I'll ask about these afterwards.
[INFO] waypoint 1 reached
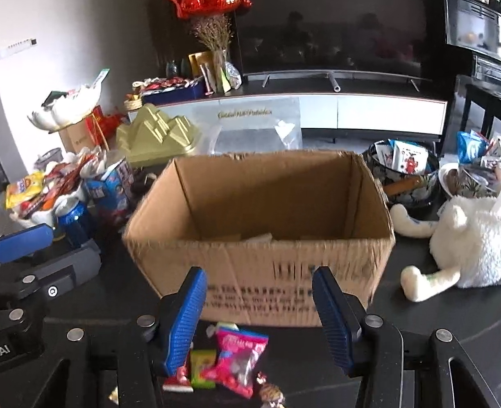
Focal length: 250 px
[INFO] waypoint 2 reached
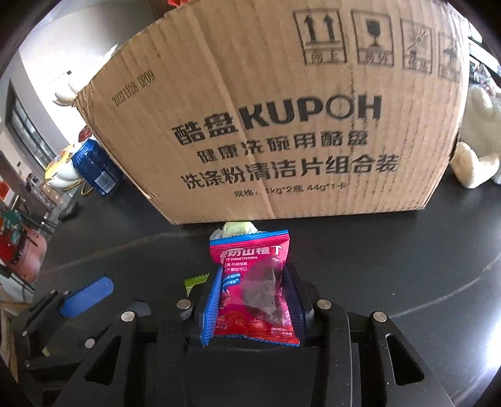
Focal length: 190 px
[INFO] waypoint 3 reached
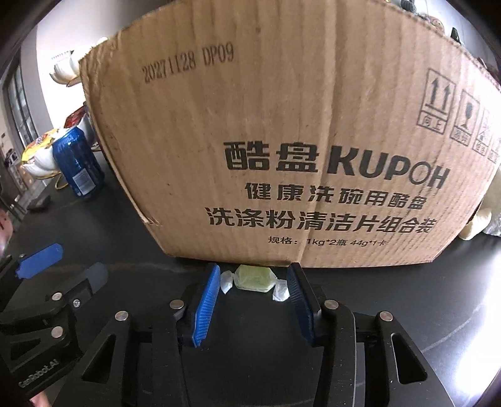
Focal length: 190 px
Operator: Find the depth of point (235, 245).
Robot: Around 11.5 centimeters
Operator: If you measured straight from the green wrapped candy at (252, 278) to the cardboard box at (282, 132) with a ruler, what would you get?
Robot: Around 9.5 centimeters
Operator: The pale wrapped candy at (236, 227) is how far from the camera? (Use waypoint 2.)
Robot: Around 15.2 centimeters
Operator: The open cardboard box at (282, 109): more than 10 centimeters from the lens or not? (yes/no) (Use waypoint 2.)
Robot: No
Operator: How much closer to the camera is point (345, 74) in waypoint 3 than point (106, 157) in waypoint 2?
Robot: 22.1 centimeters
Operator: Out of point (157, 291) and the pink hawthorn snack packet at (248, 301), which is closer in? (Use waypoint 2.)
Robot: The pink hawthorn snack packet at (248, 301)
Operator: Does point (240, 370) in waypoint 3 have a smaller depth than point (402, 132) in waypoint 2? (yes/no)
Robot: No
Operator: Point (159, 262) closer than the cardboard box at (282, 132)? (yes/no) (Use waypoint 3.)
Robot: No
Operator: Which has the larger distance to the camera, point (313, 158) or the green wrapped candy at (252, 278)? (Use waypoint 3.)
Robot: The green wrapped candy at (252, 278)
